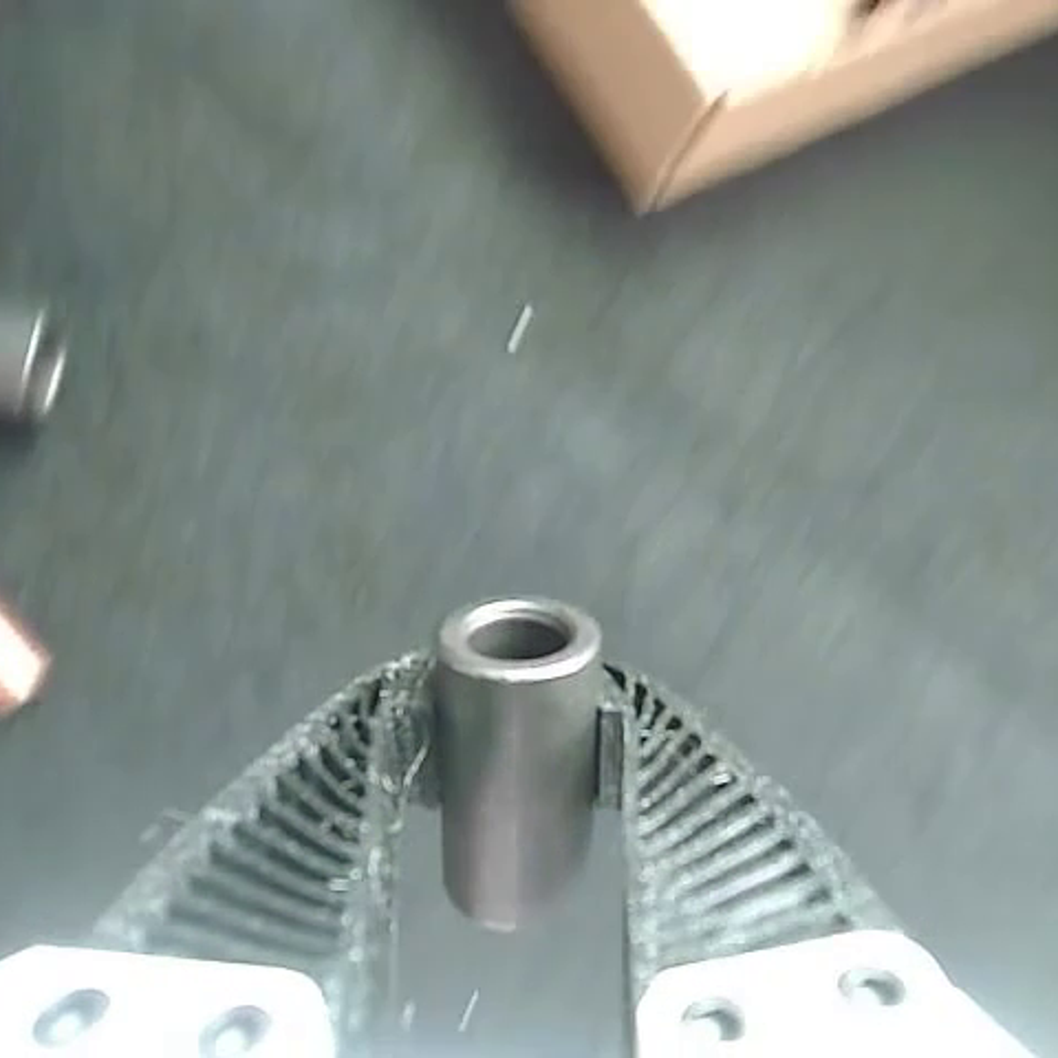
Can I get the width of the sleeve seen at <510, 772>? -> 2.0 cm.
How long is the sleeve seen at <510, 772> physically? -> 4.2 cm.
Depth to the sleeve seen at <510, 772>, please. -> 11.7 cm.
